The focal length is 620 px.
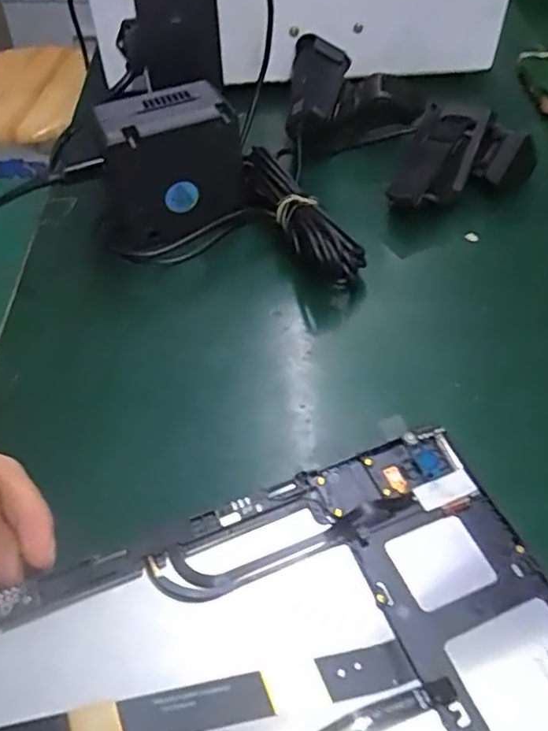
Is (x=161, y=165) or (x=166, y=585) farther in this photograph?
(x=161, y=165)

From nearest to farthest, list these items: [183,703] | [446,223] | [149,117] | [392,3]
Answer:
[183,703]
[149,117]
[446,223]
[392,3]

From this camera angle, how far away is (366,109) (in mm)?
438

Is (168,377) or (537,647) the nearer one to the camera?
(537,647)

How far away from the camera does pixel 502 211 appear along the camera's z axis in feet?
1.262

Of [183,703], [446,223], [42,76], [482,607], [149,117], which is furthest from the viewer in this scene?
[42,76]

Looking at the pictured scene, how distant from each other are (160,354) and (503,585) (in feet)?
0.785

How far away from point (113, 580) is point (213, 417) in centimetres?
17.9

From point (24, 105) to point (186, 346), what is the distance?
0.832 metres

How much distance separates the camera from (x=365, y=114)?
441 mm

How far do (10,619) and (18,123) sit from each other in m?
0.962

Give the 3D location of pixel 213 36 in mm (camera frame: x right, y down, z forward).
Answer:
(-37, -201, 374)

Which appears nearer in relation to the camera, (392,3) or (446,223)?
(446,223)

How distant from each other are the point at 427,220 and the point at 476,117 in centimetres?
6.9

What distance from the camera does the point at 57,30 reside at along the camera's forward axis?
141.4 cm

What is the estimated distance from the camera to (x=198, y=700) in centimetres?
20.2

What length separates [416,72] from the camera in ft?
1.591

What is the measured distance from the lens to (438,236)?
381mm

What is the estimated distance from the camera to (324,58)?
43.9 centimetres

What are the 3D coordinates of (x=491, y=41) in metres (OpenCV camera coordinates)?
(0.156, -0.234, 0.449)

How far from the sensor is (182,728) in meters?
0.198

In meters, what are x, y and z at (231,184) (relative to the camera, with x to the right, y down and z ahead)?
(-0.026, -0.108, 0.370)

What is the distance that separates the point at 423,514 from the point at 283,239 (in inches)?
7.33
